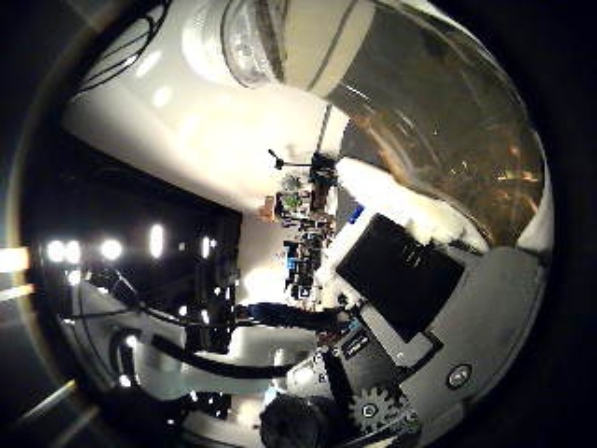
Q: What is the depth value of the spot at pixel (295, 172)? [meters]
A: 1.638 m.
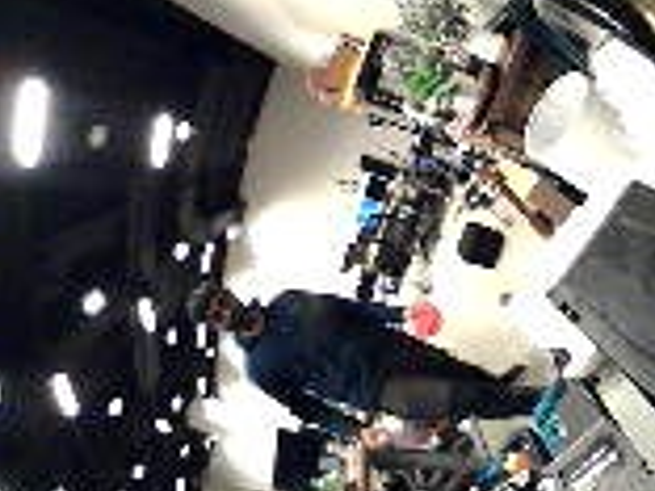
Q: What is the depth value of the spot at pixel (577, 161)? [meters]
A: 0.619 m.
